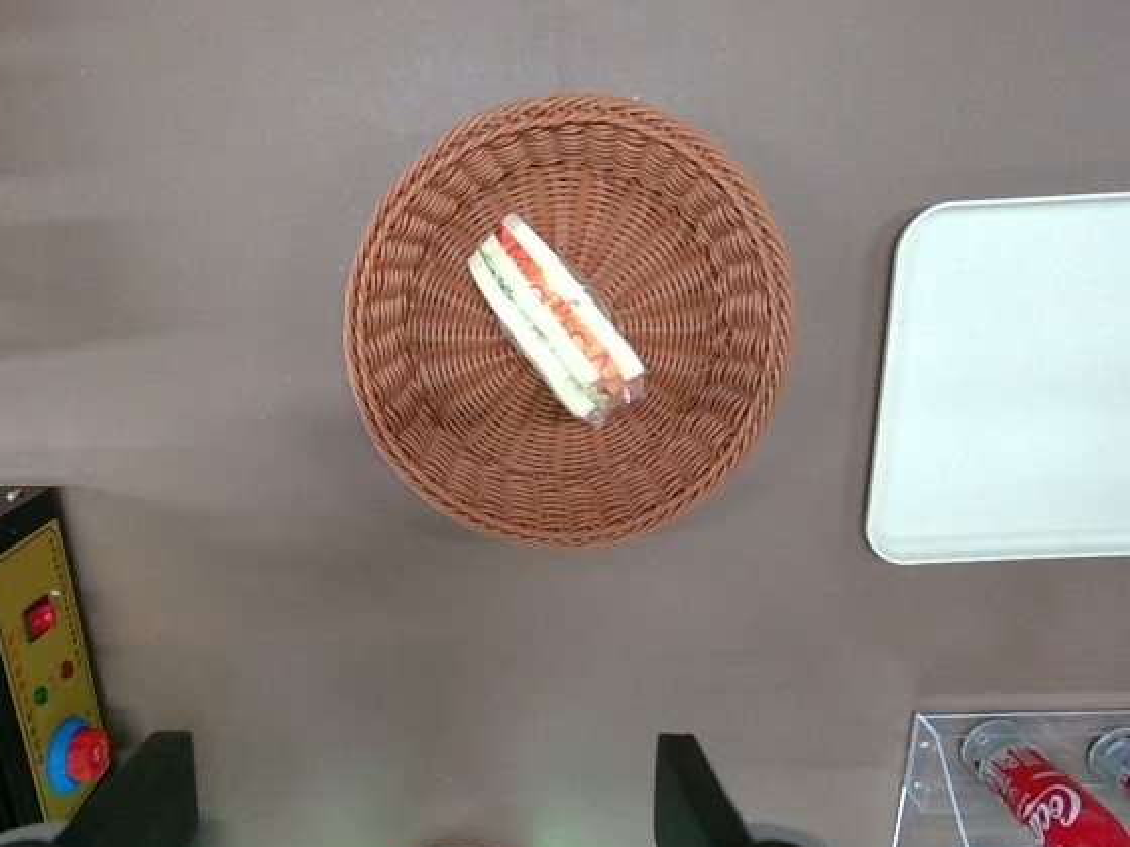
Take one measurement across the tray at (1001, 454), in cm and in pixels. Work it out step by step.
True size ≈ 26.6 cm
Edge pixels: (997, 200), (997, 557)
Size in the image = 557 − 200 = 357 px
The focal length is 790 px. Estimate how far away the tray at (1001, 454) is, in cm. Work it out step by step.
Distance from the camera = focal length × true size ÷ size in the image = 790 × 26.6 ÷ 357 = 58.9 cm
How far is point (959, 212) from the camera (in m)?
0.531
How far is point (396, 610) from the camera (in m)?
0.642
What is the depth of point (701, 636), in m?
0.643
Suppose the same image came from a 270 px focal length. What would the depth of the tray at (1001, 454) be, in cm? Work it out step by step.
Distance from the camera = focal length × true size ÷ size in the image = 270 × 26.6 ÷ 357 = 20.1 cm
